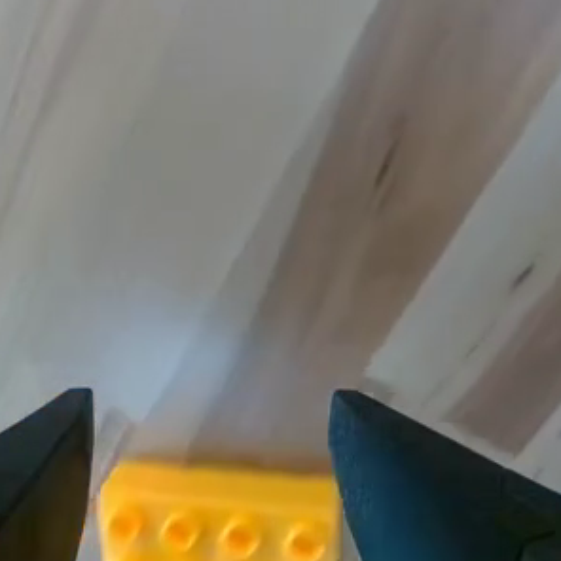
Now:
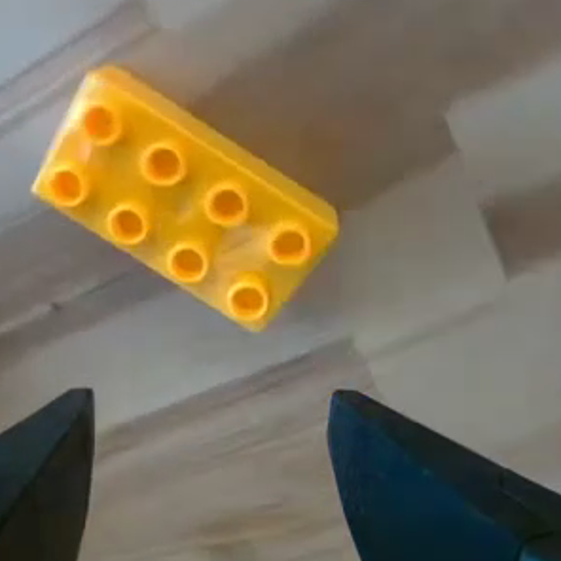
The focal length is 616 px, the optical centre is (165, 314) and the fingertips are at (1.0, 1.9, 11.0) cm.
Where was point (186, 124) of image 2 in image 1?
[184, 487]
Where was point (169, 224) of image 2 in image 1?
out of view
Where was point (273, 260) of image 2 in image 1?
[302, 560]
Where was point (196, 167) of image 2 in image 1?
[204, 522]
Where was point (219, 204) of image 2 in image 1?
[234, 541]
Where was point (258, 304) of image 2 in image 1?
out of view
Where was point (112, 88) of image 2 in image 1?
[119, 494]
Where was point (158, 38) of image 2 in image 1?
[136, 430]
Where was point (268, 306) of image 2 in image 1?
out of view
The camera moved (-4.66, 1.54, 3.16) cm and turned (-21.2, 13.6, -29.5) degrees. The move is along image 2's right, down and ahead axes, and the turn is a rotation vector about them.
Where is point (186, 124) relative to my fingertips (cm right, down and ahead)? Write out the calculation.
Same point in image 1: (184, 487)
Lens distortion: small
Corrected for the turn = (184, 487) rotated by (21.2, -13.6, 29.5) degrees = (12, 214)
Parallax in x = 12 − 186 = -174 px
Pixels from centre = 12 − 165 = -153 px
Depth = (focal length × move right − pixels from centre × move ahead) / parallax = (616 × (-4.66) − (-153) × 3.16) / (-174) = (-2870.56 − (-483.48)) / (-174) = -2387.08 / (-174) = 13.7 cm
Right of the camera = (x − centre x) × depth / focal length = (186 − 165) × 13.7 / 616 = 0.5 cm
Down from the camera = (y − centre y) × depth / focal length = (124 − 314) × 13.7 / 616 = -4.2 cm
Offset = (right, down, depth) − fingertips = (0.5, -4.2, 13.7) − (1.0, 1.9, 11.0) = (-0.5, -6.1, 2.7) cm
Between the fingers? no
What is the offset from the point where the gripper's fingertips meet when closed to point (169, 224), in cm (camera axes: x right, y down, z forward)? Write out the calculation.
Same point in image 1: out of view, so can't triangulate
Depth by eye ≈ 13.9 cm
Right of the camera = (x − centre x) × depth / focal length = (169 − 165) × 13.9 / 616 = 0.1 cm
Down from the camera = (y − centre y) × depth / focal length = (224 − 314) × 13.9 / 616 = -2.0 cm
Offset = (right, down, depth) − fingertips = (0.1, -2.0, 13.9) − (1.0, 1.9, 11.0) = (-0.9, -3.9, 2.9) cm
Between the fingers? no
